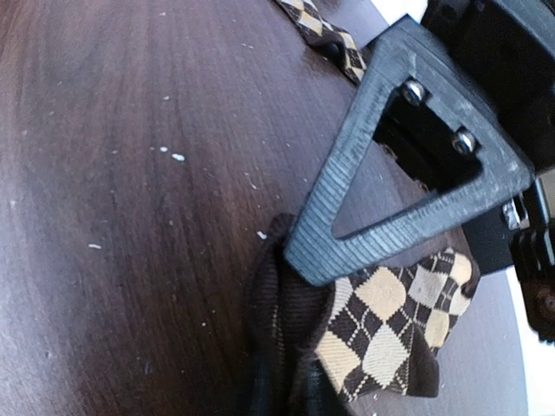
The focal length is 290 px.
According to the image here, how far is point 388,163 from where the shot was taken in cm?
24.0

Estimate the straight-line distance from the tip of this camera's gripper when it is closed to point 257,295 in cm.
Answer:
2.9

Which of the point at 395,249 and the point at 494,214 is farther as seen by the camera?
the point at 494,214

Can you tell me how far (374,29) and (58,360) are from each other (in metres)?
0.572

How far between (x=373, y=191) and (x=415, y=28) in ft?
0.464

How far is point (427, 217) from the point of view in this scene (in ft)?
0.246

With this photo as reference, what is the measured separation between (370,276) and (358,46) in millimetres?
299

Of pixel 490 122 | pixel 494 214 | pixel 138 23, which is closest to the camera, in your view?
pixel 490 122

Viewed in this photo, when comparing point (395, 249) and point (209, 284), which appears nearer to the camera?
point (395, 249)

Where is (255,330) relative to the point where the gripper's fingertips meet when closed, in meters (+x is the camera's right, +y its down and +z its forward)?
(-0.012, -0.007, 0.013)

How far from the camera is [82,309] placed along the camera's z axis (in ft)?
0.246

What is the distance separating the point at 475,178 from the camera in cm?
7.2

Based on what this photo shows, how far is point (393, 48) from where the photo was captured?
2.96 inches

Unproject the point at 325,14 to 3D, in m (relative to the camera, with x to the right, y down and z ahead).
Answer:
(0.054, -0.238, 0.310)

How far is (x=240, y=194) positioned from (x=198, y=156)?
26mm

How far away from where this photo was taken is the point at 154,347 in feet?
0.278

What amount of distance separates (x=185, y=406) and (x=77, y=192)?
0.274ft

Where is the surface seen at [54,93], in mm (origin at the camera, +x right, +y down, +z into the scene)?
(-93, -46, 89)

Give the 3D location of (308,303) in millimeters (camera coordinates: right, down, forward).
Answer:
(10, 35, 102)

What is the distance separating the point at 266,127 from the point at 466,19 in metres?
0.115

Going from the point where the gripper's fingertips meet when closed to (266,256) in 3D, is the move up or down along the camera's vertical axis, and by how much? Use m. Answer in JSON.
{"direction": "up", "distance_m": 0.034}

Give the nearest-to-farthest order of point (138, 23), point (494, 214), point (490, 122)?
point (490, 122)
point (138, 23)
point (494, 214)

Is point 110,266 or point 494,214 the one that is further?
point 494,214

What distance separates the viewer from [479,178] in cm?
7.0

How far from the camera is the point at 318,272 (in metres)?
0.083

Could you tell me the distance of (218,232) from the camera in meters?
0.118

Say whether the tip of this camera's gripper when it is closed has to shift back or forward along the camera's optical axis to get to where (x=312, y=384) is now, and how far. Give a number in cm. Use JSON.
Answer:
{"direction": "back", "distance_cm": 2.3}
